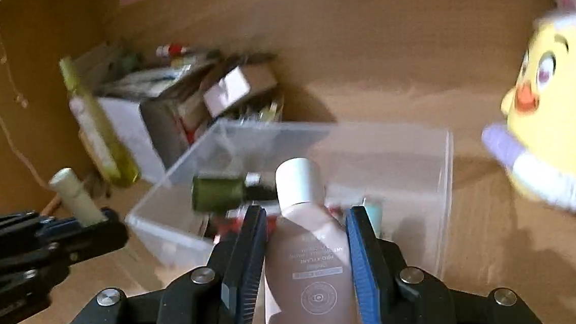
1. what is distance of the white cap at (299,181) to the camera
0.126 m
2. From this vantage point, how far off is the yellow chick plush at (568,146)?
0.177 m
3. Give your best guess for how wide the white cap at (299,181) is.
0.019 m
